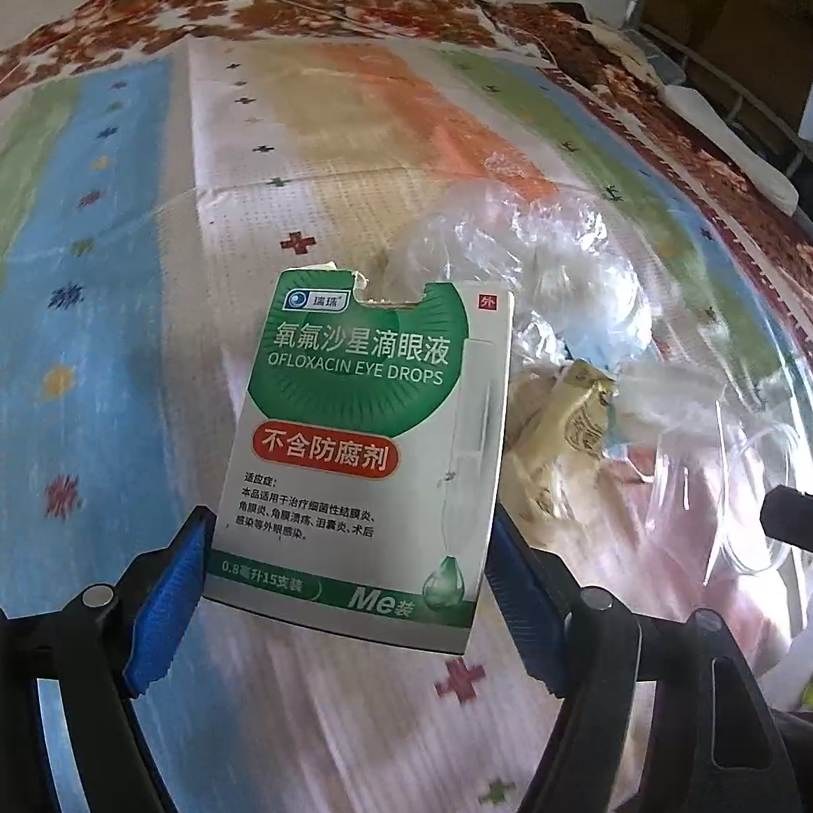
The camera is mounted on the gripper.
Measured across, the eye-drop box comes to 6.6 centimetres.
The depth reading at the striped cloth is 21.2 centimetres.
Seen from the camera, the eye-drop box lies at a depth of 10.2 centimetres.
